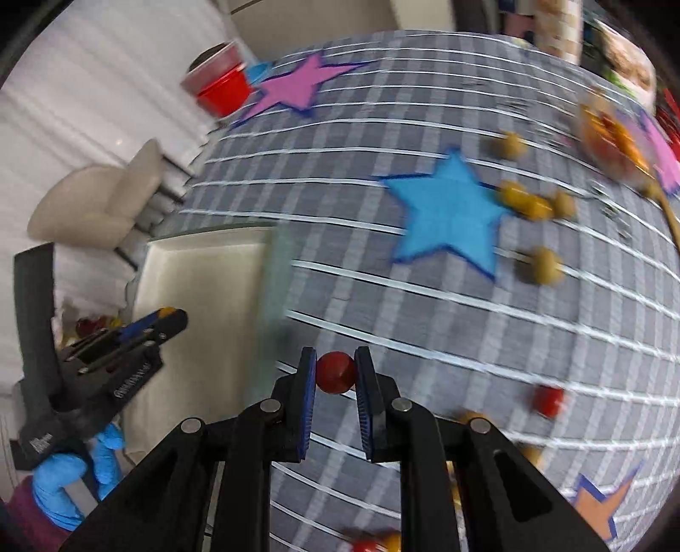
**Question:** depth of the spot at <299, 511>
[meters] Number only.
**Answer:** 0.162

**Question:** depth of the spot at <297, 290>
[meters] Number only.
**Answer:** 0.215

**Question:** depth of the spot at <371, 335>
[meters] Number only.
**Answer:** 0.185

